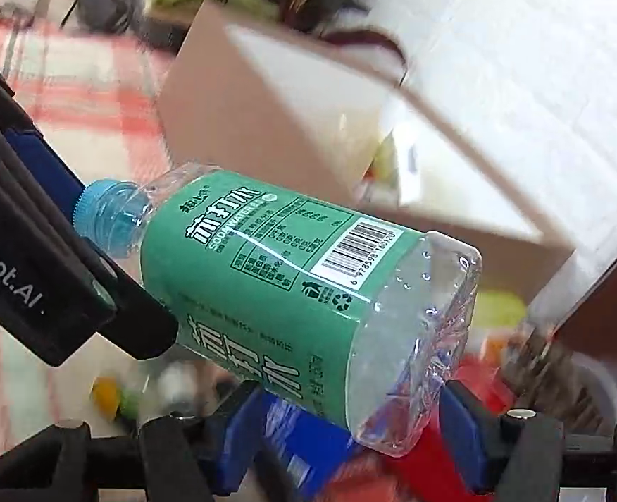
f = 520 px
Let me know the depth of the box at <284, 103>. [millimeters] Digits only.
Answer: 305
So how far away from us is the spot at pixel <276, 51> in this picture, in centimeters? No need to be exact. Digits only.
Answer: 50
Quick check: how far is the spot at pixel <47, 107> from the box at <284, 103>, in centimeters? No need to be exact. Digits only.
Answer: 24
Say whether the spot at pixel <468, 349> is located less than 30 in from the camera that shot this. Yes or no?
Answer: Yes.
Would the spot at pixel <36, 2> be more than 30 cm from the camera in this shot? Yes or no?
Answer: Yes.
